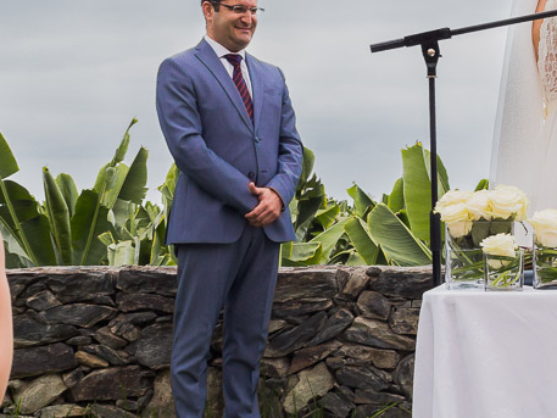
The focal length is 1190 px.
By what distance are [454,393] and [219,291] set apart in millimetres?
3354

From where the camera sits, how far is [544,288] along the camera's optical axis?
3238mm

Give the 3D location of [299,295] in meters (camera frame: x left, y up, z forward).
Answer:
(-0.12, -0.51, 7.00)

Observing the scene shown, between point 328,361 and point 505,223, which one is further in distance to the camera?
point 328,361

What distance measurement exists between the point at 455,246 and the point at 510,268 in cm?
17

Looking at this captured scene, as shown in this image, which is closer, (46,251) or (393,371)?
(393,371)

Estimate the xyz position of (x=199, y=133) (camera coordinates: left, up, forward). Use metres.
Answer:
(0.43, 0.41, 6.38)

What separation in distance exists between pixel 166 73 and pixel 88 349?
5.74 ft

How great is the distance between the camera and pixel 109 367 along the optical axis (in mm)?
7018

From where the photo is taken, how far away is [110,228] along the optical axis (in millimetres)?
8930

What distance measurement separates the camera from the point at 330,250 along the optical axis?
953 cm

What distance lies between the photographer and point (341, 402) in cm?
695

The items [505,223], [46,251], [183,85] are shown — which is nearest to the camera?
[505,223]

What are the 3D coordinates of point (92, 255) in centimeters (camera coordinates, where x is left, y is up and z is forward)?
(134, -33, 851)

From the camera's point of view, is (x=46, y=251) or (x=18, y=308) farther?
(x=46, y=251)

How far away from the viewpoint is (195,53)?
6.56 metres

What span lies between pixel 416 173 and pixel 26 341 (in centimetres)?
309

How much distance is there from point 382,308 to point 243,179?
1263 mm

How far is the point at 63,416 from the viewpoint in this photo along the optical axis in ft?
22.9

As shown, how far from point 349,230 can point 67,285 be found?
2.68m

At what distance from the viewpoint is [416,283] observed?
702 cm

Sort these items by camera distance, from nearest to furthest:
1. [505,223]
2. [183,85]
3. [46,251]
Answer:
1. [505,223]
2. [183,85]
3. [46,251]

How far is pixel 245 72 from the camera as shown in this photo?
664cm
